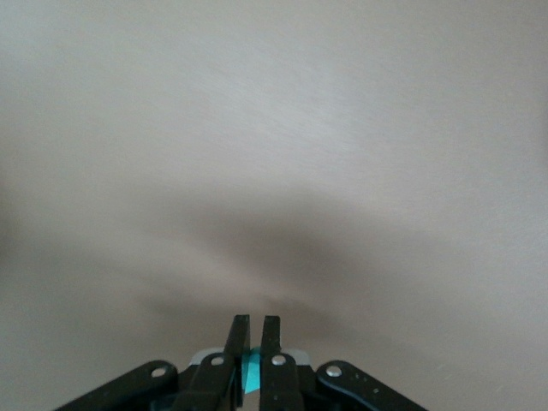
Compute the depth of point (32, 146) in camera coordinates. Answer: 0.212 m or so.
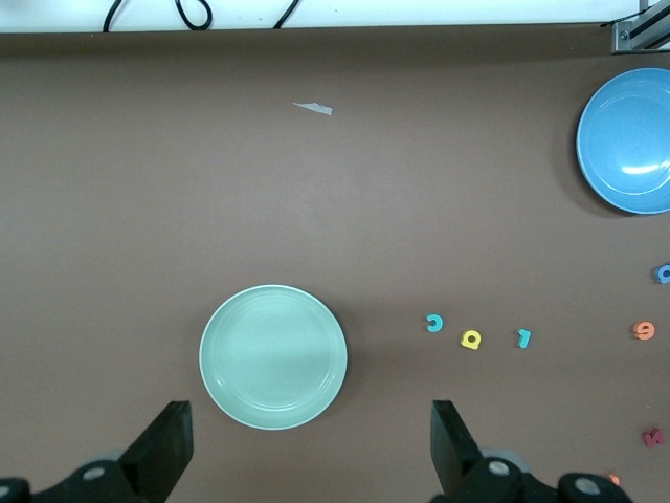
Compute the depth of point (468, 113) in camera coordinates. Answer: 0.563 m or so.
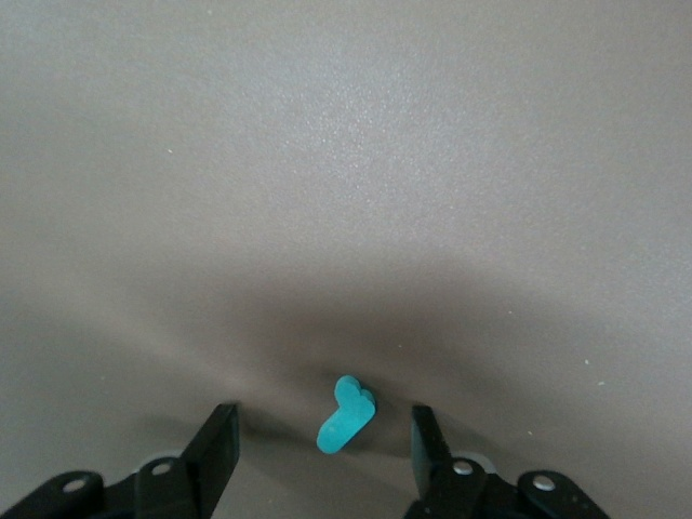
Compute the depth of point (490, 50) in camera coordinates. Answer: 0.136 m or so.
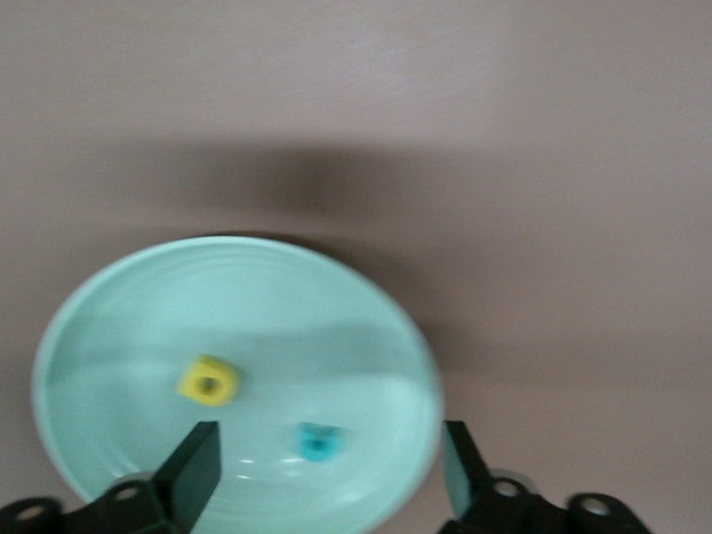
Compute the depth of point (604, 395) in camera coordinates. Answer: 0.255 m or so.
